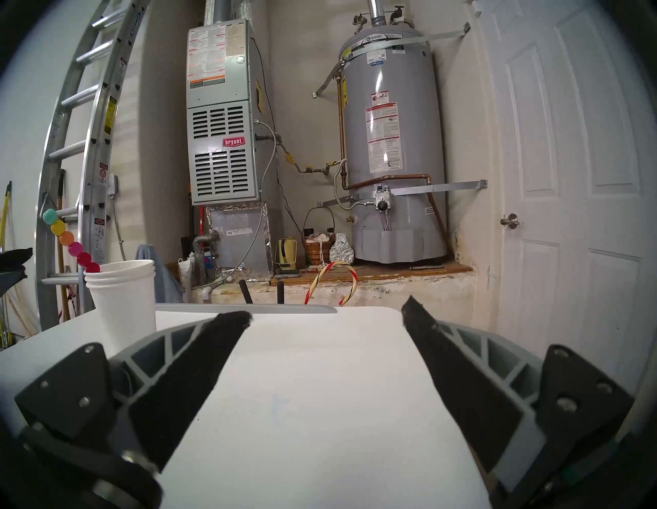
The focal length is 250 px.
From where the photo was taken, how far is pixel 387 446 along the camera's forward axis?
0.17m

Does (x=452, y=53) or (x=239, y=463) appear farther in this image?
(x=452, y=53)

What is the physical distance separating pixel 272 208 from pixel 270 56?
4.296 ft

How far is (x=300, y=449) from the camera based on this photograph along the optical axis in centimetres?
17.0

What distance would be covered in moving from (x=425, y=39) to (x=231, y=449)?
184.2 cm

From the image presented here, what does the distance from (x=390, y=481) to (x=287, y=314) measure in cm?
32.7

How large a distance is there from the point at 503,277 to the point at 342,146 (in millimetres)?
1211

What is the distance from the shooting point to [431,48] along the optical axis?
1456mm

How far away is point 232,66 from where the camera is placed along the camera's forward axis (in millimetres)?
1174

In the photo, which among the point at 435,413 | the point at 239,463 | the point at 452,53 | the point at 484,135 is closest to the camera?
the point at 239,463

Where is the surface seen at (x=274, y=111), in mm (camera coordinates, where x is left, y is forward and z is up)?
(398, 1909, 1107)

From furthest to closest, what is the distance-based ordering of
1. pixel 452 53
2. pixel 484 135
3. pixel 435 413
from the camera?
pixel 452 53 > pixel 484 135 > pixel 435 413

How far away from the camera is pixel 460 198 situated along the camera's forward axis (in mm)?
1425

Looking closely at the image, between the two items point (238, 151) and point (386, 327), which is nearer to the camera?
point (386, 327)

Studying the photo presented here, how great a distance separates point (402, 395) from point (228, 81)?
1.51 metres

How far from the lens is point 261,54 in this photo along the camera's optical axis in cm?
145.6

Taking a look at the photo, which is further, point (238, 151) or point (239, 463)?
point (238, 151)

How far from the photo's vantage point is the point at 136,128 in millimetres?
1176

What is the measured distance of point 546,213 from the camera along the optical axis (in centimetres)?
85.0

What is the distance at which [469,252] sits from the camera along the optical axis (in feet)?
4.54

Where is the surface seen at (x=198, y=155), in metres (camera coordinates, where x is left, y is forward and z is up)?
(0.652, 1.231, 0.493)

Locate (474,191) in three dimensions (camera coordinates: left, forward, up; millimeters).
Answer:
(-812, 1284, 316)

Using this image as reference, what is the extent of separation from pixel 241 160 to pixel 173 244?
2.380 ft
